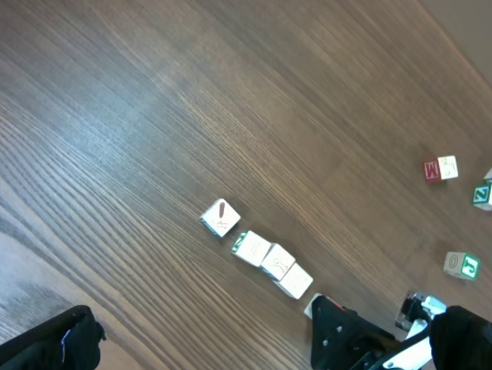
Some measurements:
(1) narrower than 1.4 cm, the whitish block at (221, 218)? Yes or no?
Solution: no
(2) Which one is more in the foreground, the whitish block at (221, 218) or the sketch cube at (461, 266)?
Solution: whitish block
